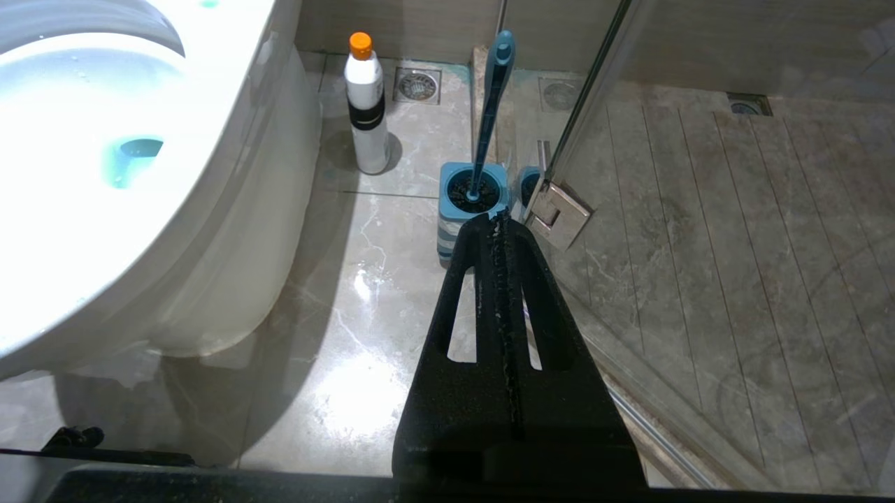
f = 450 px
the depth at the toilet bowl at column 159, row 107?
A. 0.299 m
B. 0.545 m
B.
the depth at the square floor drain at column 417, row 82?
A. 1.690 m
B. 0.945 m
B.
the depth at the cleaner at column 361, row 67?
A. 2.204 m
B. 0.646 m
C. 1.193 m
B.
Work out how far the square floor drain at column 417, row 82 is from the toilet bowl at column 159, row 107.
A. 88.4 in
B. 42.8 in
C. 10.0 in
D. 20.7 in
D.
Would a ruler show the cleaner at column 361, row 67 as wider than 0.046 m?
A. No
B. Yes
B.
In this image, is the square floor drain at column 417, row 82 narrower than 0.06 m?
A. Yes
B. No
B.
